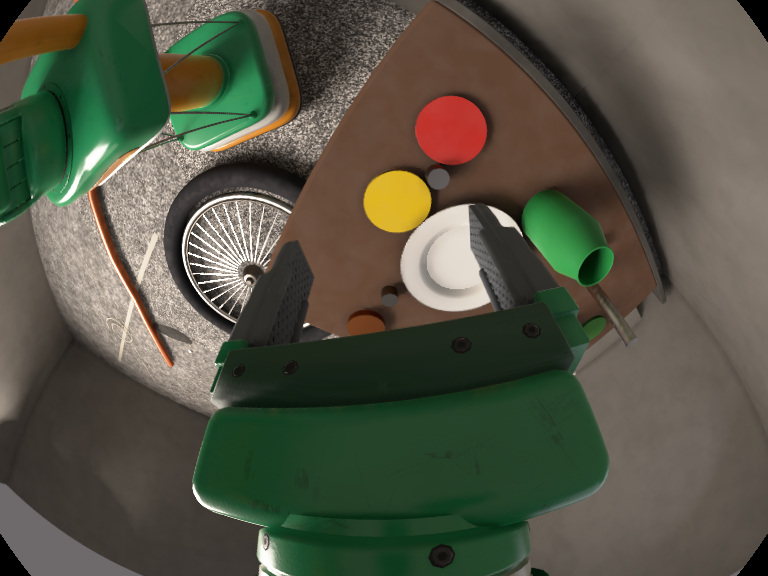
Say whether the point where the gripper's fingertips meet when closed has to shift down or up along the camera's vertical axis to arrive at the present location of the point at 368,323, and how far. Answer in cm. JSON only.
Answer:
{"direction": "down", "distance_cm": 8.9}

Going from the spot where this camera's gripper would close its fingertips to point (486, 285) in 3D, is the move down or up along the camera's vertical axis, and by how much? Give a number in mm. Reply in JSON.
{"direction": "down", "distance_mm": 24}

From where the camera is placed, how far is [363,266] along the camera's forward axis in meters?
0.428

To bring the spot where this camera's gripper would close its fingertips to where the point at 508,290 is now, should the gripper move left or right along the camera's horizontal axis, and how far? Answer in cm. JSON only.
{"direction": "right", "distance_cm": 4.2}

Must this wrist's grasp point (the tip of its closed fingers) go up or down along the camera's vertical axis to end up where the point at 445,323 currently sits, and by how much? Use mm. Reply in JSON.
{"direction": "down", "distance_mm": 34}

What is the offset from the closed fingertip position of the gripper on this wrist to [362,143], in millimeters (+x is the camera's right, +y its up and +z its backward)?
(-28, 154, -156)

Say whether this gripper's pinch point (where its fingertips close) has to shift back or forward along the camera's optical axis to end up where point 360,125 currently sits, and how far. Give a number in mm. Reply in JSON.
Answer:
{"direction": "forward", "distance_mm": 141}

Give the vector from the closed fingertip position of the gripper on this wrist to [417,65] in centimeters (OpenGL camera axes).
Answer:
(3.8, 23.3, -9.3)

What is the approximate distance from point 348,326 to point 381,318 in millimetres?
62

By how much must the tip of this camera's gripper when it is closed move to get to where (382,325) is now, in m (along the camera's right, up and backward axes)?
(-0.004, -0.093, -0.343)

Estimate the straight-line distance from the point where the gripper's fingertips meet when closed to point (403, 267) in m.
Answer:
0.259

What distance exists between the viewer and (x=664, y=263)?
1257mm

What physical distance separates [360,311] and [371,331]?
0.154 feet

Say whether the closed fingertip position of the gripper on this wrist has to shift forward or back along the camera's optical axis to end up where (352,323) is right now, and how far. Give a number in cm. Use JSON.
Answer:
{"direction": "forward", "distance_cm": 33.8}

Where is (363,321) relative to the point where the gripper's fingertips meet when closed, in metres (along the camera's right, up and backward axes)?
(-0.037, -0.085, -0.335)

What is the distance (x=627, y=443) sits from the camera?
3.931 ft

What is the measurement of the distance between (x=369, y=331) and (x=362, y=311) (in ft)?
0.148

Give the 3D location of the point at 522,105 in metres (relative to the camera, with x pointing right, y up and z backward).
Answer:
(0.178, 0.234, -0.267)

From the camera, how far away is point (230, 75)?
55.0cm

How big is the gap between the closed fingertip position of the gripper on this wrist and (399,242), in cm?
25.4
